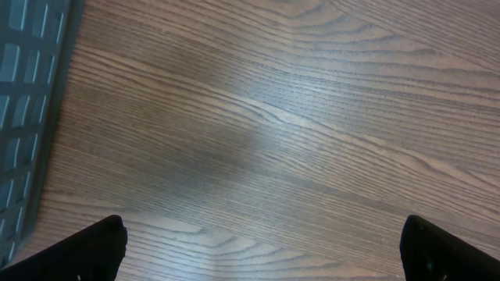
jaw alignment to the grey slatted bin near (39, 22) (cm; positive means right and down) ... [-15.9, -7.0]
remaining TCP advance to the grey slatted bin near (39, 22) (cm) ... 13.8
